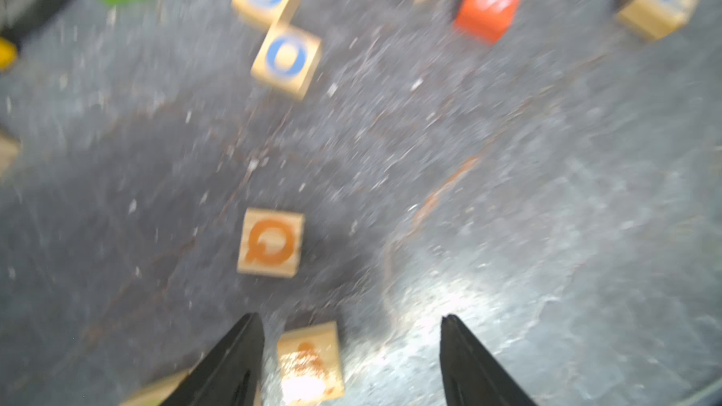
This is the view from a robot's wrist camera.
the wooden block located at 309,348 offset above or below gripper aim (wrist camera) = 44 mm down
the wooden block located at 309,348 offset from the gripper tips along pointing direction = 22 mm
hand lateral shift for the wooden block located at 309,348 = 20 mm left
